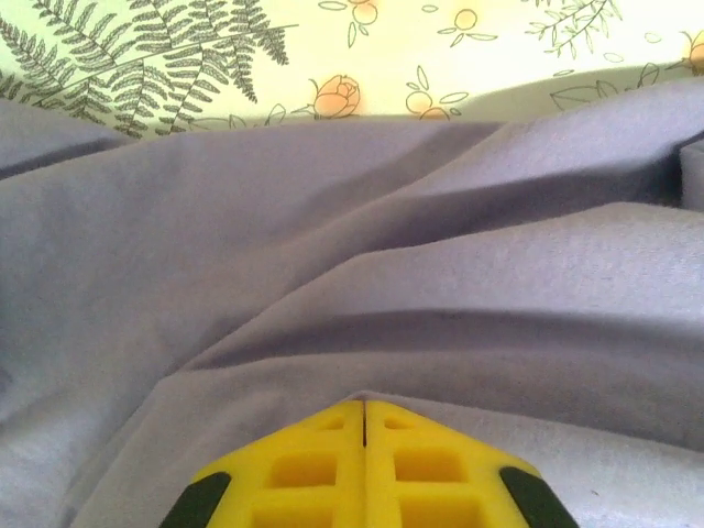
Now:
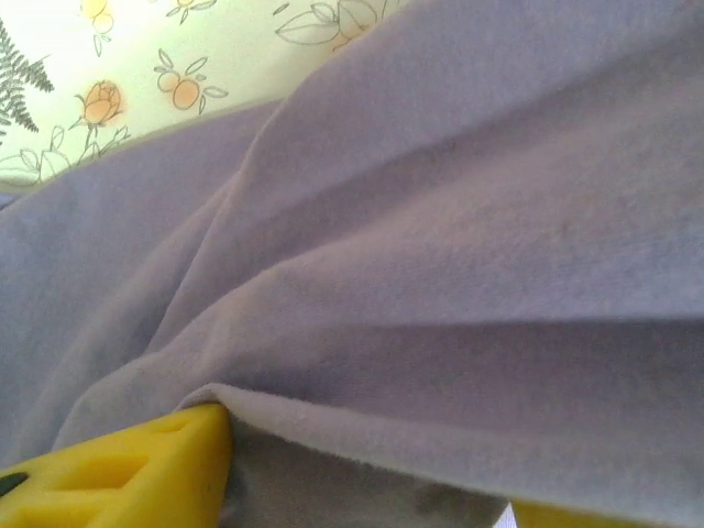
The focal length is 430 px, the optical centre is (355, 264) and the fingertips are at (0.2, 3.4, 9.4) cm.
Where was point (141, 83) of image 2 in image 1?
[387, 92]
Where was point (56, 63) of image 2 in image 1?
[300, 37]
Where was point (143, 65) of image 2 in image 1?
[395, 75]
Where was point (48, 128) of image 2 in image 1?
[269, 103]
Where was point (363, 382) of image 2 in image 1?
out of view
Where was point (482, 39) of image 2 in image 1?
out of view
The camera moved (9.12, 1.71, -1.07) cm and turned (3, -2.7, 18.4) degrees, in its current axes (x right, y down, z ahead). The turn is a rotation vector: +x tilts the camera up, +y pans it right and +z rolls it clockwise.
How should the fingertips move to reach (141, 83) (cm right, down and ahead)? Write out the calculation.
Same point in image 1: (387, 92)
Lens distortion: small
Without the rotation = (387, 92) rotated by (-3, 2.7, -18.4) degrees = (355, 113)
Disparity in x = 355 - 141 = 214 px
Pixels from centre = 355 - 355 = 0 px
Depth = (focal length × move right - pixels from centre × move ahead) / disparity = (430 × 9.12 - 0 × (-1.07)) / 214 = (3921.6 - 0) / 214 = 3921.6 / 214 = 18.3 cm
Right of the camera = (x - centre x) × depth / focal length = (141 - 355) × 18.3 / 430 = -9.1 cm
Down from the camera = (y - centre y) × depth / focal length = (83 - 264) × 18.3 / 430 = -7.7 cm
Offset = (right, down, depth) - fingertips = (-9.1, -7.7, 18.3) - (0.2, 3.4, 9.4) = (-9.3, -11.1, 8.9) cm
Between the fingers? no
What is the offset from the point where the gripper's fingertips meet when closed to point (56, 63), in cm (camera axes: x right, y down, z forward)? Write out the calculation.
Same point in image 1: (300, 37)
Lens distortion: small
Without the rotation = (300, 37) rotated by (-3, 2.7, -18.4) degrees = (258, 91)
Disparity in x = 258 - 56 = 202 px
Pixels from centre = 258 - 355 = -97 px
Depth = (focal length × move right - pixels from centre × move ahead) / disparity = (430 × 9.12 - (-97) × (-1.07)) / 202 = (3921.6 - 103.79) / 202 = 3817.81 / 202 = 18.9 cm
Right of the camera ≈ -13.3 cm
Down from the camera ≈ -9.0 cm
Offset = (right, down, depth) - fingertips = (-13.3, -9.0, 18.9) - (0.2, 3.4, 9.4) = (-13.5, -12.4, 9.5) cm
Between the fingers? no
